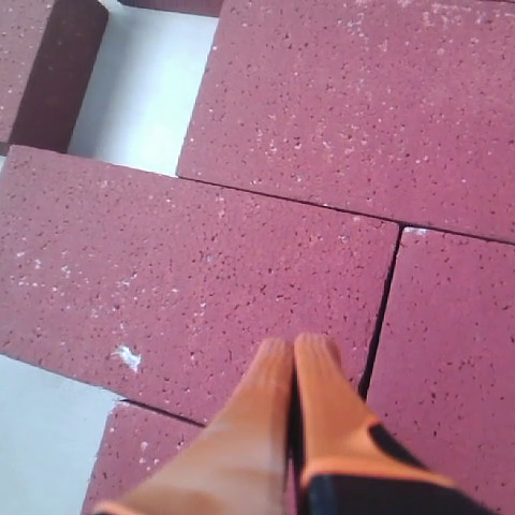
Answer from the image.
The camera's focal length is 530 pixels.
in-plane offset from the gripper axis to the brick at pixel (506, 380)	Right 0.093 metres and down 0.070 metres.
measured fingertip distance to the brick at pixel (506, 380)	0.149 metres.
